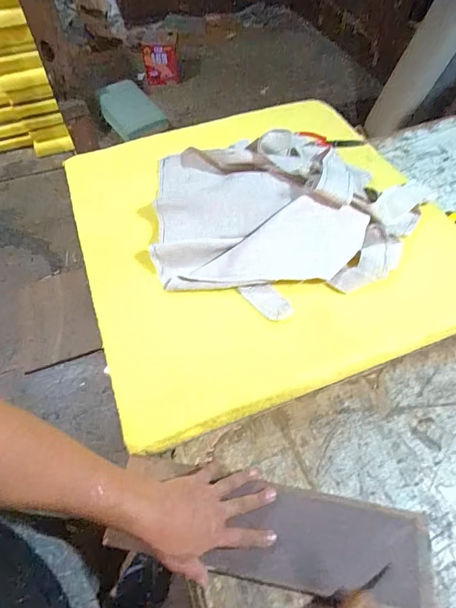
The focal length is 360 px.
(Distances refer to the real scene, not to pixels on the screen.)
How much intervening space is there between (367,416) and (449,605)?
0.783 ft

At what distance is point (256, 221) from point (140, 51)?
198.7 centimetres

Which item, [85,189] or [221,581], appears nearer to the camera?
[221,581]

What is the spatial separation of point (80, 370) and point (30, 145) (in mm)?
1333

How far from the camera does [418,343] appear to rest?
0.599 metres

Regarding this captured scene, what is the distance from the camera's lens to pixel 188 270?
0.666 meters

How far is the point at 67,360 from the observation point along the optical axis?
1385mm

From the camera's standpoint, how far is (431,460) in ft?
1.784

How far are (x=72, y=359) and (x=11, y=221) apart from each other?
87.1 cm

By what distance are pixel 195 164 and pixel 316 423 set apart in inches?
23.85

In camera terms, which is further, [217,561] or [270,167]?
[270,167]

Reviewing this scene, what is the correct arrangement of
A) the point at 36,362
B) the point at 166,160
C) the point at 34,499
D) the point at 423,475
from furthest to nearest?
the point at 36,362 > the point at 166,160 > the point at 423,475 > the point at 34,499

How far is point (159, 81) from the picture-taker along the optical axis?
2.159 m

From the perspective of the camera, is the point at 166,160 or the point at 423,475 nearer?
the point at 423,475

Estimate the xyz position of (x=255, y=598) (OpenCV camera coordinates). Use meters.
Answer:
(0.034, 0.364, 0.449)

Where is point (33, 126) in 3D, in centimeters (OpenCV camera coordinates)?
(-98.3, -89.8, 183.8)

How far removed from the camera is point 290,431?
0.565 metres

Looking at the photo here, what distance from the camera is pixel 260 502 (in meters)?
0.483

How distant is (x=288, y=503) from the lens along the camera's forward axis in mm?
493

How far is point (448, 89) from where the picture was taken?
1697 millimetres

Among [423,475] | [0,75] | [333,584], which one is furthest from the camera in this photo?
[0,75]

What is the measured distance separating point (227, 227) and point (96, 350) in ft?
3.047

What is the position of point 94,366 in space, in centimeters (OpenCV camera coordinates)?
(-50.7, 23.6, 137.9)
